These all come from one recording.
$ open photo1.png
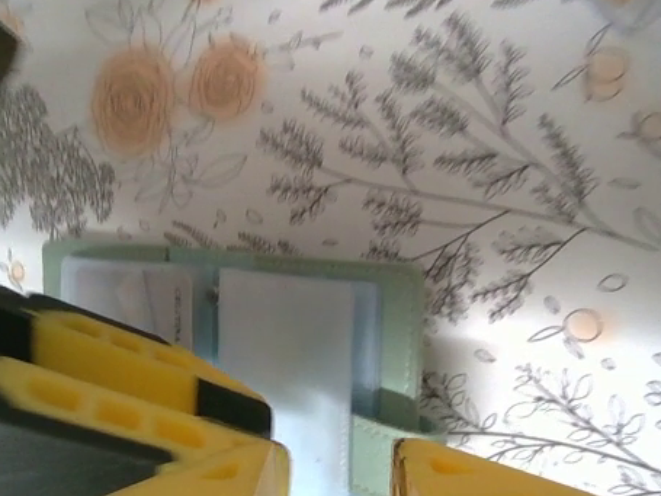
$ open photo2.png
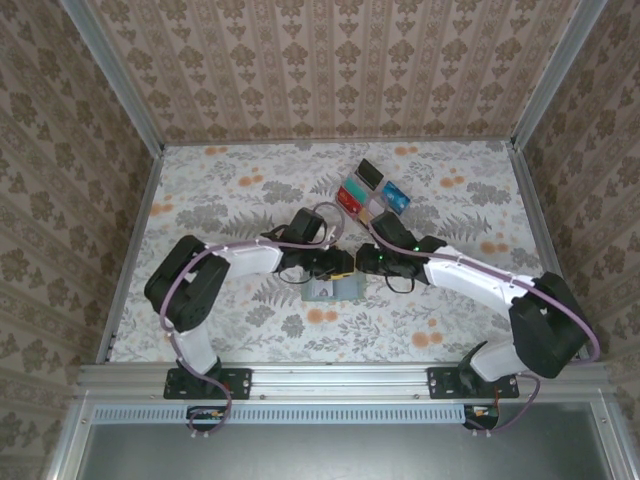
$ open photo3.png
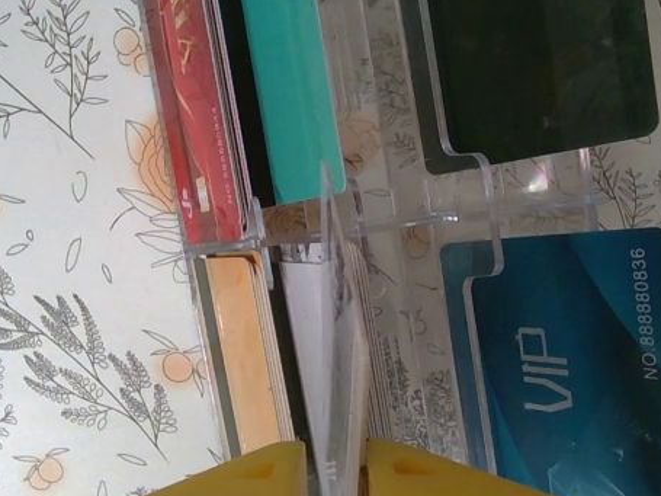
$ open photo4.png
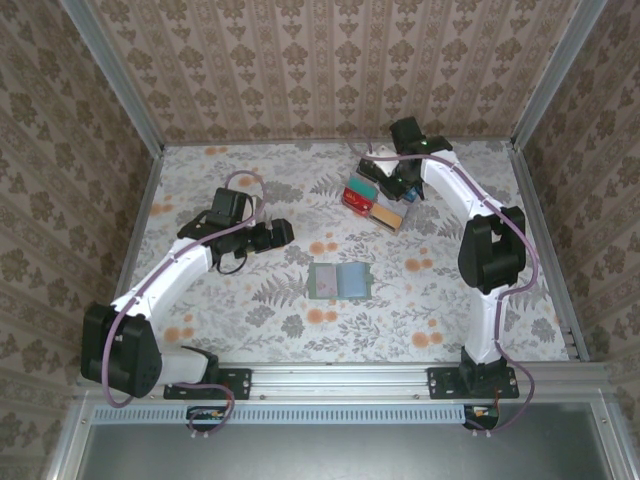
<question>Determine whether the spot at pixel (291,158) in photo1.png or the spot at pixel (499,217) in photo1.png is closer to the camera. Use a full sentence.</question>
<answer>Checking the spot at pixel (291,158) in photo1.png against the spot at pixel (499,217) in photo1.png, the one with less depth is the spot at pixel (499,217) in photo1.png.</answer>
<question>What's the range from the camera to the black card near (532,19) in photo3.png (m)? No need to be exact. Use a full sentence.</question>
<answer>The black card near (532,19) in photo3.png has a depth from the camera of 0.12 meters.</answer>
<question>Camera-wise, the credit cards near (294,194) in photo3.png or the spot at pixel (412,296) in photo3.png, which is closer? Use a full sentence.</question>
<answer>The credit cards near (294,194) in photo3.png and the spot at pixel (412,296) in photo3.png differ in depth, and the closer of them is the credit cards near (294,194) in photo3.png.</answer>
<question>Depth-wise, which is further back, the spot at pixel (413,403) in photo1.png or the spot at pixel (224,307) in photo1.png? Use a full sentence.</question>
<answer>Of the two, the spot at pixel (413,403) in photo1.png and the spot at pixel (224,307) in photo1.png, the farther is the spot at pixel (224,307) in photo1.png.</answer>
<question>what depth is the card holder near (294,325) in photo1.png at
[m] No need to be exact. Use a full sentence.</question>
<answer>The distance from the camera to the card holder near (294,325) in photo1.png comes out to 0.16 meters.</answer>
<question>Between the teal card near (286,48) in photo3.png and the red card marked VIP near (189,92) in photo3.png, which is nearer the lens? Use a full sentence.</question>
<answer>Looking at the red card marked VIP near (189,92) in photo3.png and the teal card near (286,48) in photo3.png, what sits nearer the lens is the teal card.</answer>
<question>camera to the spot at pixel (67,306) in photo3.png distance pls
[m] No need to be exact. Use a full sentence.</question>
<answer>The distance from the camera to the spot at pixel (67,306) in photo3.png comes out to 0.20 meters.</answer>
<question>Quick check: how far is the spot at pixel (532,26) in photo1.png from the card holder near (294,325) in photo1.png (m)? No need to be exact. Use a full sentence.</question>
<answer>The 3D distance between the spot at pixel (532,26) in photo1.png and the card holder near (294,325) in photo1.png comes to 0.11 meters.</answer>
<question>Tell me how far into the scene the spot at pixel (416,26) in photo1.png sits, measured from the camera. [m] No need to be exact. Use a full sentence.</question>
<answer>Relative to the camera, the spot at pixel (416,26) in photo1.png sits at a depth of 0.17 meters.</answer>
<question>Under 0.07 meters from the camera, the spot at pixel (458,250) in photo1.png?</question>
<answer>no</answer>
